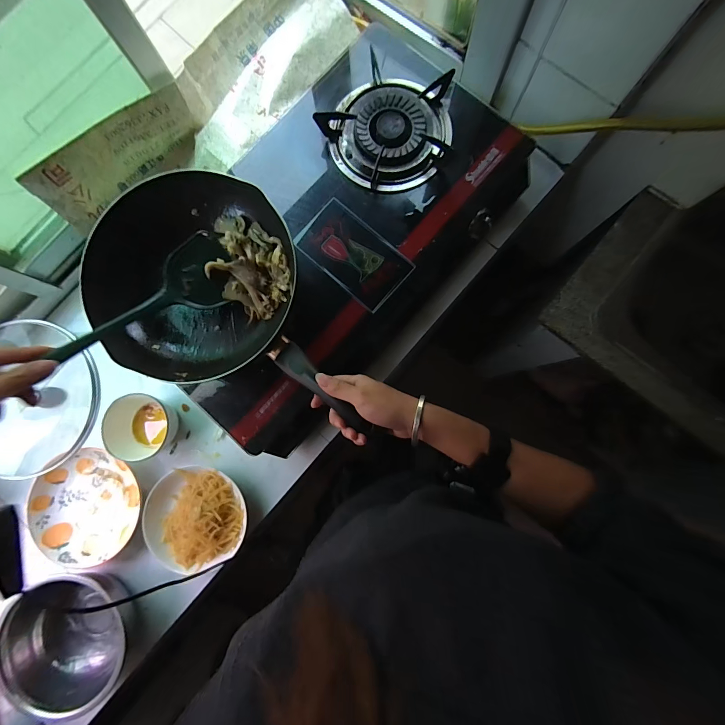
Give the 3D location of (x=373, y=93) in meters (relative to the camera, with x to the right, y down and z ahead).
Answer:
(0.017, -0.451, 0.566)

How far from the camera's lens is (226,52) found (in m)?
0.65

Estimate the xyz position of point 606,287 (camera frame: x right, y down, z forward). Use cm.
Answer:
(45.4, -14.0, 63.1)

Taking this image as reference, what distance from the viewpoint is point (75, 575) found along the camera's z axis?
1.857 feet

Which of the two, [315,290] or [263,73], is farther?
[263,73]

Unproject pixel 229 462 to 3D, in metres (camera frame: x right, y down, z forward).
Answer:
(-0.249, 0.187, 0.638)

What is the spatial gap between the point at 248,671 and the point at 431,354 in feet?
5.19

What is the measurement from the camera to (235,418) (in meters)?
0.54

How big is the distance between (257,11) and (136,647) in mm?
1175

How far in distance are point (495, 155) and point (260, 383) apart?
54.5 cm

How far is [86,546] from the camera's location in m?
0.61

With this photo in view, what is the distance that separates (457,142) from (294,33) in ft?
1.23

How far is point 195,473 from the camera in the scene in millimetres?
612

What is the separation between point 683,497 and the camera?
2.932 feet

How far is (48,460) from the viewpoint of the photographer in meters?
0.56

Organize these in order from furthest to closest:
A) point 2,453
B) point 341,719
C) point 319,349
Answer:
1. point 2,453
2. point 319,349
3. point 341,719

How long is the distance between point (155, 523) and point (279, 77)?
83.6cm

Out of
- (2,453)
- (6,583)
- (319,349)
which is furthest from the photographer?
(2,453)

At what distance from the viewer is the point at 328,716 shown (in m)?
0.17

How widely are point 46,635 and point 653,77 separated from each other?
1.31m

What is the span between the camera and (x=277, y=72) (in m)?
0.62

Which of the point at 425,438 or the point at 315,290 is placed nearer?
the point at 425,438

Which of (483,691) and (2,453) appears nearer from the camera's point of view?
(483,691)
